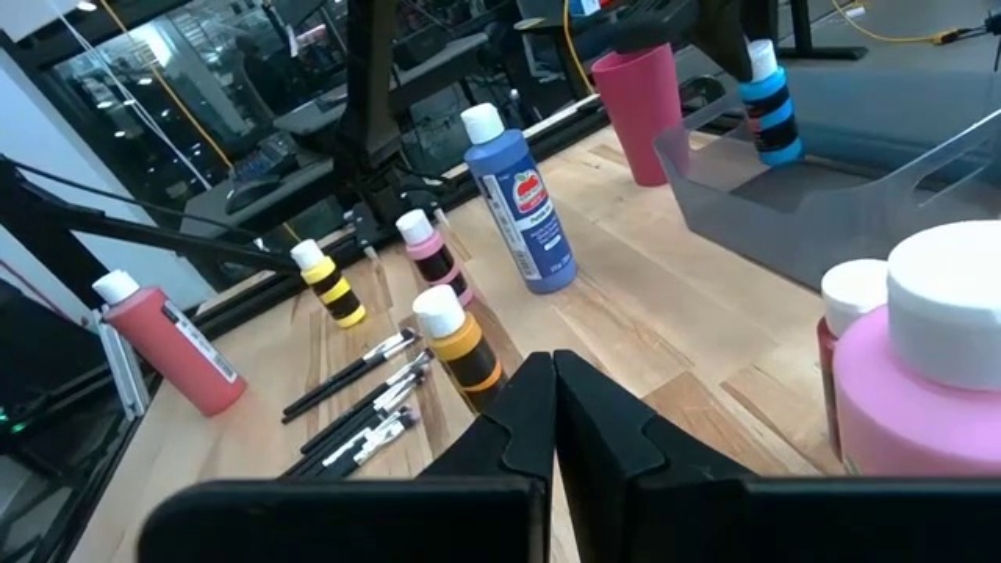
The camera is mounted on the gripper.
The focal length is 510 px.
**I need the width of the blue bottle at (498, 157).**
I'd say 4.7 cm.

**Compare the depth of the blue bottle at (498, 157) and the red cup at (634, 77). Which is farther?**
The red cup, I'd say.

